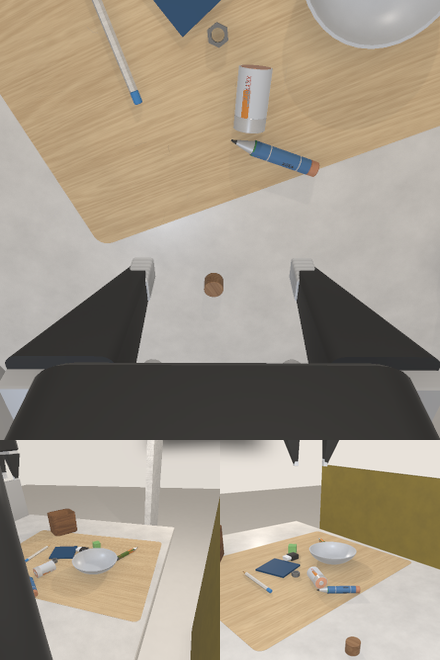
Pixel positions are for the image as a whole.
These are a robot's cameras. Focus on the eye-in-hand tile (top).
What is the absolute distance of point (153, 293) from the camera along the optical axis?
0.525 m

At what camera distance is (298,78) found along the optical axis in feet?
1.265

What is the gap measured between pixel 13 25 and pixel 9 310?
1.236 ft

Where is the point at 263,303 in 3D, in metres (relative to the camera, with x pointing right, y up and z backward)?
(0.062, -0.120, -0.533)

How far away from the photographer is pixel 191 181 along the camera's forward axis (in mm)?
441

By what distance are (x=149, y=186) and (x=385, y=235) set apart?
0.992 ft

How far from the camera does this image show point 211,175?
1.436ft

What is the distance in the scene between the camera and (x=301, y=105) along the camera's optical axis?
399 mm

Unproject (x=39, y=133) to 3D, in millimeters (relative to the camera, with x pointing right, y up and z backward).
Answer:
(-198, 96, -414)

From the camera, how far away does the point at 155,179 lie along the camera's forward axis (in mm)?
440

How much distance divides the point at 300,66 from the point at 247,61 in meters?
0.053

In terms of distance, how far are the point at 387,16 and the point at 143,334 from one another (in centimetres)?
49.9

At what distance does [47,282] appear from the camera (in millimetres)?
515

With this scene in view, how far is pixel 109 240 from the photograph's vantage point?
0.482m
